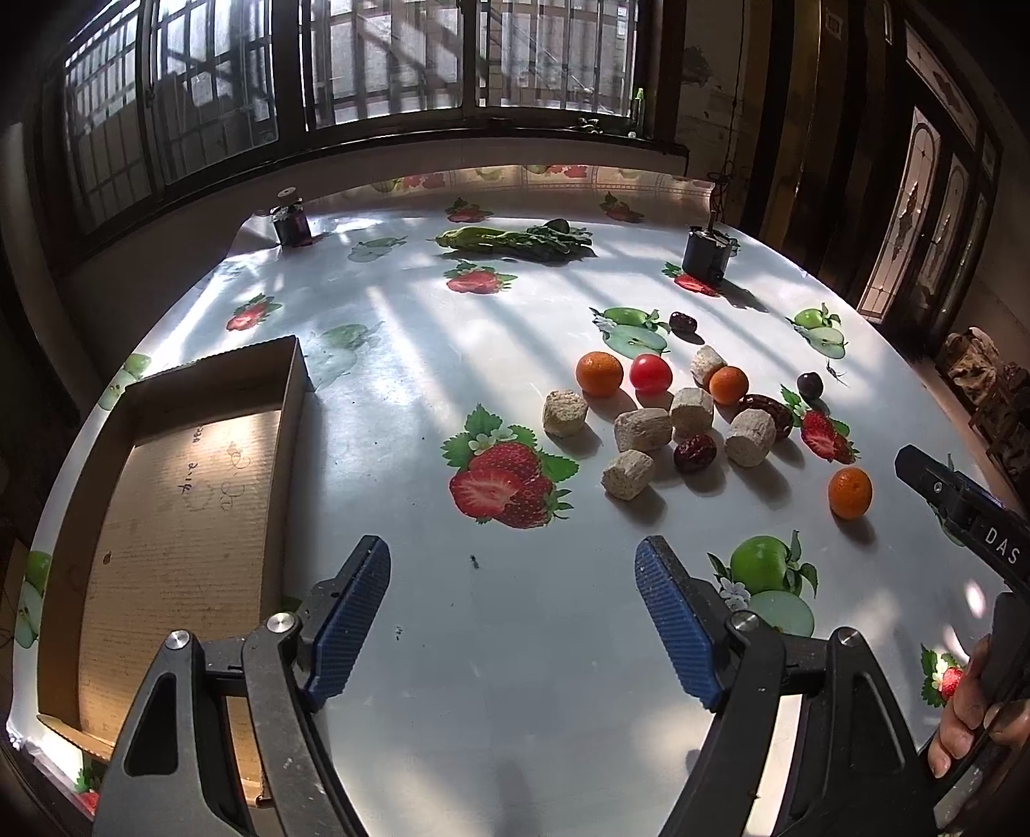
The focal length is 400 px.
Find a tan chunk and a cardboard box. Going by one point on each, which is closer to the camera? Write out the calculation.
Tan chunk: at (627, 475), depth ~ 20.3 cm
Cardboard box: at (187, 556), depth ~ 17.2 cm
Compare the depths: 17.2 < 20.3
Closer to the camera: cardboard box
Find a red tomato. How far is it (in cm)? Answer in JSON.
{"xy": [649, 373], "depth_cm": 26.5}
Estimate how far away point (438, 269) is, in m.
0.421
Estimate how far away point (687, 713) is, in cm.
13.5
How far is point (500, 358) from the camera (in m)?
0.303
